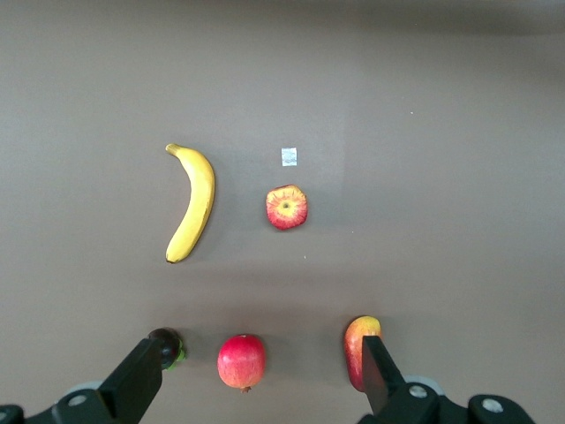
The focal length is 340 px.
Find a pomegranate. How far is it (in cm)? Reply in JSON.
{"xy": [242, 359], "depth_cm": 51.3}
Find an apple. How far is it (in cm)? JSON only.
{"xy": [287, 202], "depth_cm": 50.9}
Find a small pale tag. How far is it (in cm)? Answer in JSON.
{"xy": [289, 152], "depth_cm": 56.5}
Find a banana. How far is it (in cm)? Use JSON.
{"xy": [199, 170], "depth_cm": 53.4}
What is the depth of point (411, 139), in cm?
56.6
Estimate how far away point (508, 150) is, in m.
0.568
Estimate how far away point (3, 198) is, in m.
0.560
